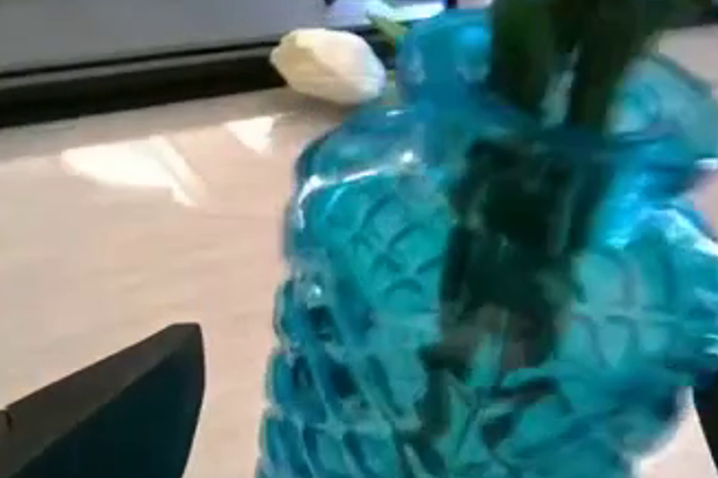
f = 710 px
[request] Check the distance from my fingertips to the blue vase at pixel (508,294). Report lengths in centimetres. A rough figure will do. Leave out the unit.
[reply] 4
